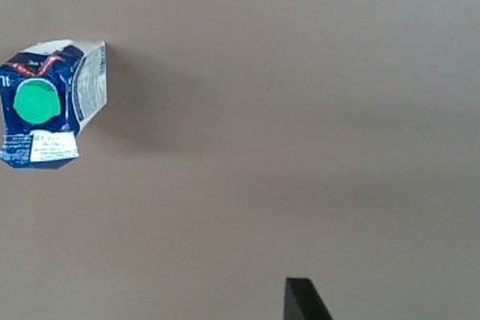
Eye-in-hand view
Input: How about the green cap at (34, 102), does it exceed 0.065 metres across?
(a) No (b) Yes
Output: (a) No
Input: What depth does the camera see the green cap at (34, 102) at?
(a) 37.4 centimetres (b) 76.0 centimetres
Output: (a) 37.4 centimetres
